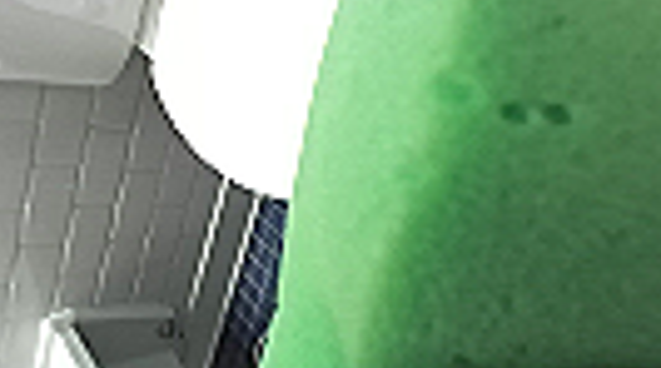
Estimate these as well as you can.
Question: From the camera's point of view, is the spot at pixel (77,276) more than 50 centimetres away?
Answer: yes

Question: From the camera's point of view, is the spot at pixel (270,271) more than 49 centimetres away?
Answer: yes

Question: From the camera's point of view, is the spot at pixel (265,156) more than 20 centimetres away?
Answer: yes

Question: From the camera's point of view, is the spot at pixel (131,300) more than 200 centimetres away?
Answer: no

